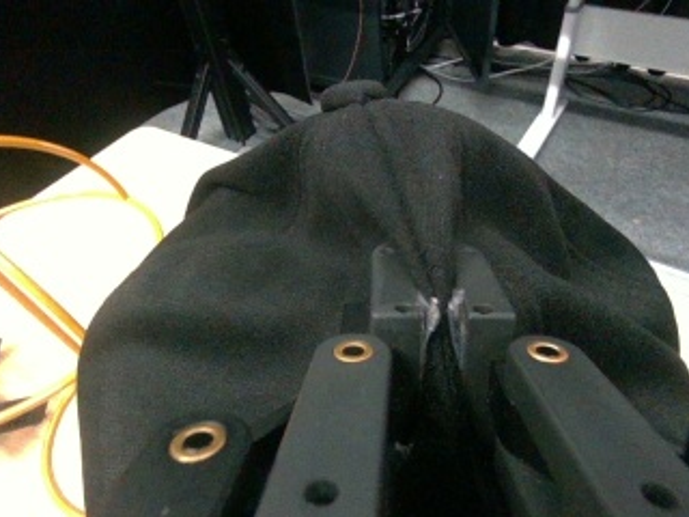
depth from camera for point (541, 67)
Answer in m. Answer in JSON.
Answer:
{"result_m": 1.858}
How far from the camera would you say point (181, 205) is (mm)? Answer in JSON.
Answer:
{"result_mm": 576}
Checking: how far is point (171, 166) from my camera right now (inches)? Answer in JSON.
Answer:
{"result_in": 24.9}
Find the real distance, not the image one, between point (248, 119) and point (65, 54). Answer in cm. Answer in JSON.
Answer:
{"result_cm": 59.8}
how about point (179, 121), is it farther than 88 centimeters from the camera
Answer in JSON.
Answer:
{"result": true}
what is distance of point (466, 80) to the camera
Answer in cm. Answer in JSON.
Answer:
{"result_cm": 190.8}
